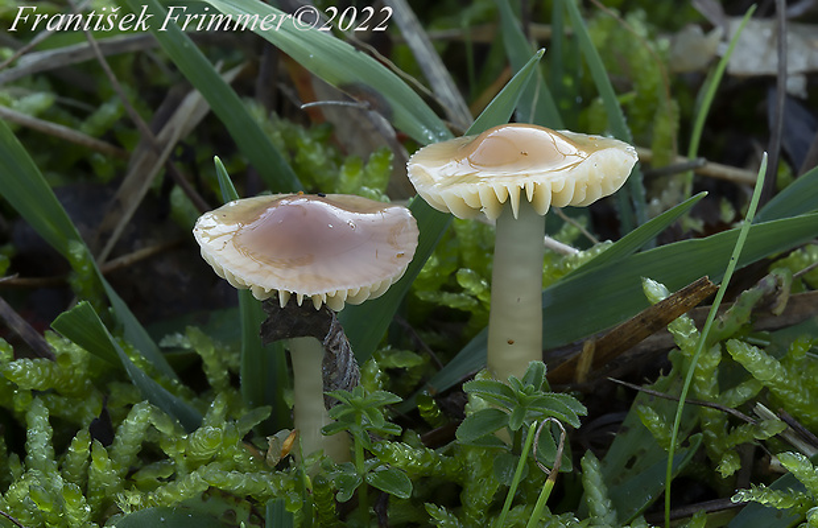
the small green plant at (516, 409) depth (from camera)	17.7 centimetres
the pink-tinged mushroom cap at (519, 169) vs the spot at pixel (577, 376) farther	The spot at pixel (577, 376)
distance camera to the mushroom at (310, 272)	18.0 centimetres
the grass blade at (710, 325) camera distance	18.6 centimetres
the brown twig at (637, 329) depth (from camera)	20.5 centimetres
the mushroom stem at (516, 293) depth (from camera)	20.1 centimetres
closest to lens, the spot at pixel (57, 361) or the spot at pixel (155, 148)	The spot at pixel (57, 361)
